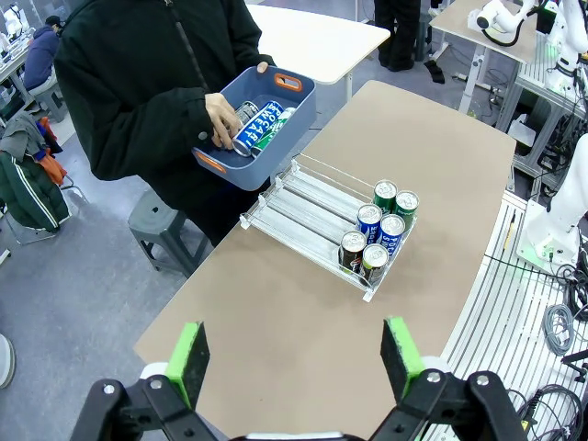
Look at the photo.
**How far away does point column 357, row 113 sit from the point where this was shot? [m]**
Maybe 1.052 meters.

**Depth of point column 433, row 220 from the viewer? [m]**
Somewhere near 0.815 meters.

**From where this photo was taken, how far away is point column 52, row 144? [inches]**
Roughly 74.3 inches from the viewpoint.

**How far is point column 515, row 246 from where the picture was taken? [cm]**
Point column 515, row 246 sits about 88.9 centimeters away.

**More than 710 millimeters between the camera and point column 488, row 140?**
yes

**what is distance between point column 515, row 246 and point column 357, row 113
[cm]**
Roughly 68.3 centimeters.

